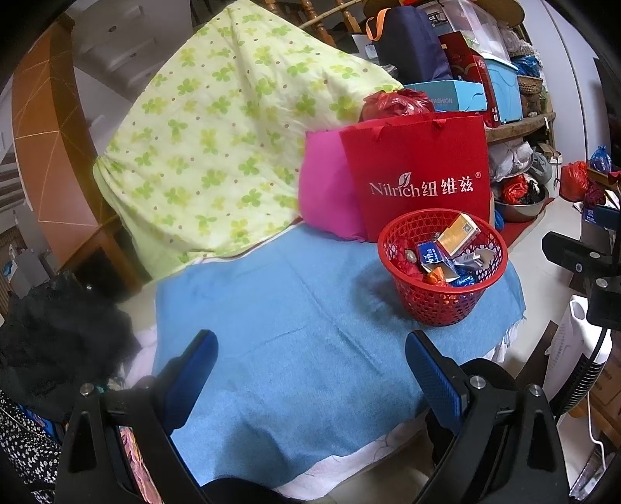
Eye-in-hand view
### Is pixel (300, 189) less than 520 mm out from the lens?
No.

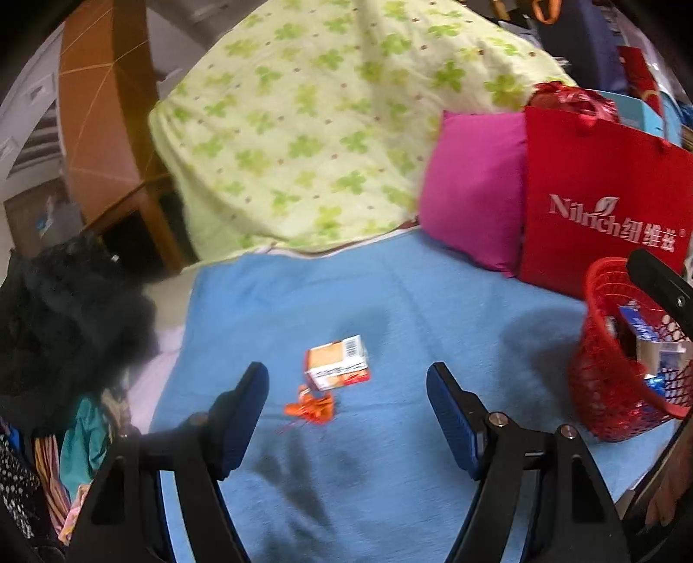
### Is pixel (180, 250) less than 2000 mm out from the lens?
Yes.

